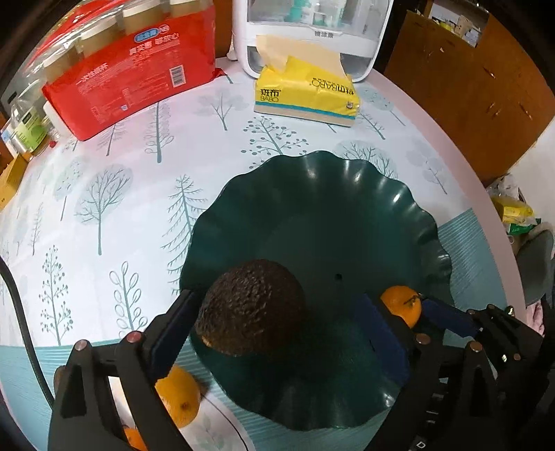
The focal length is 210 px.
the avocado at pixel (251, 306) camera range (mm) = 105
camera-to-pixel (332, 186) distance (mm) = 195
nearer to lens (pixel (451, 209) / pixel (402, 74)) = pixel (451, 209)
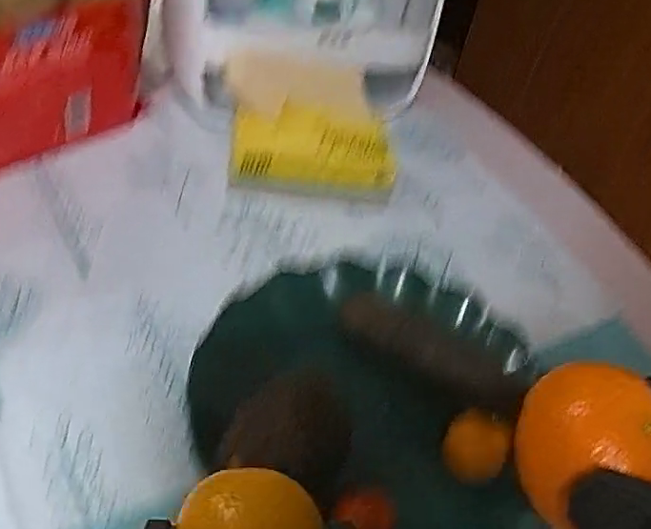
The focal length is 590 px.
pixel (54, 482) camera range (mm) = 278
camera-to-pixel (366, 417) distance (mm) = 343
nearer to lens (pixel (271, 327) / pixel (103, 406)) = pixel (103, 406)
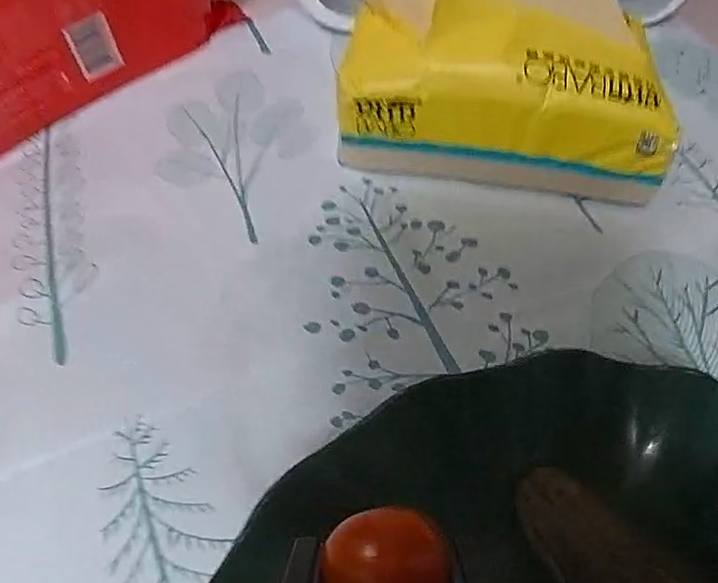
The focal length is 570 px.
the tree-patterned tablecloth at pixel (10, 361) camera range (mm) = 202
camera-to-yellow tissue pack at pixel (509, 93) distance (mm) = 195
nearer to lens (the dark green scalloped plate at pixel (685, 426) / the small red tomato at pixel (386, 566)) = small red tomato
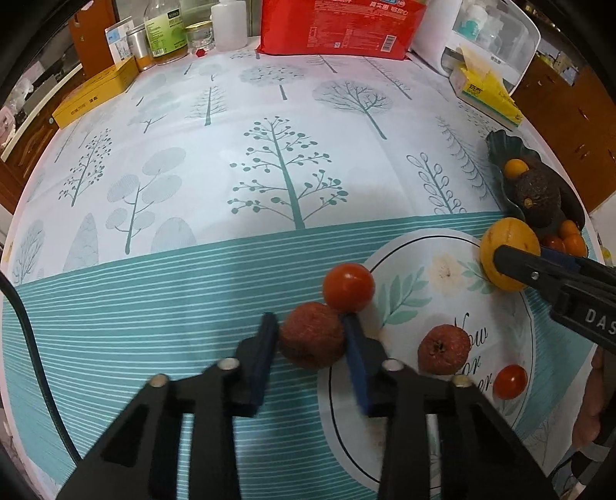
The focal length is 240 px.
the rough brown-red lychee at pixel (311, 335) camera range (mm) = 103
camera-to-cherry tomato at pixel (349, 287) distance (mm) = 112
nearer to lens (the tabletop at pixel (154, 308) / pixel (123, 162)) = tabletop at pixel (154, 308)
